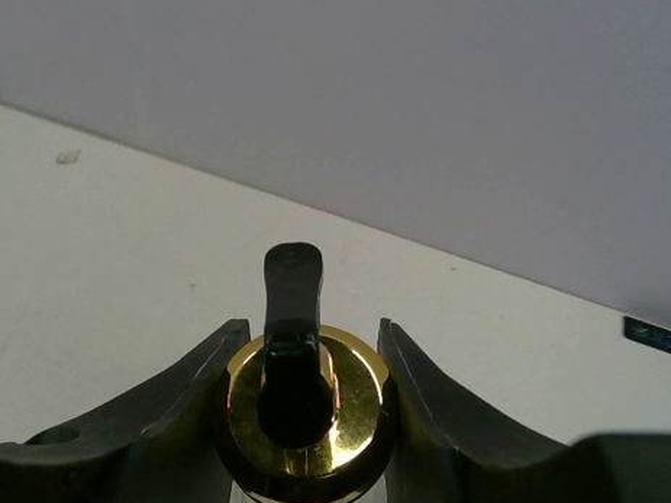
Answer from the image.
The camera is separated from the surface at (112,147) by 76 cm.
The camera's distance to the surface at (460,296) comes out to 66 cm.
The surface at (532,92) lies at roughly 53 cm from the camera.
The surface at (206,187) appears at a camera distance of 73 cm.
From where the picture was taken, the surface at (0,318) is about 58 cm away.
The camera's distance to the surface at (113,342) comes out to 58 cm.
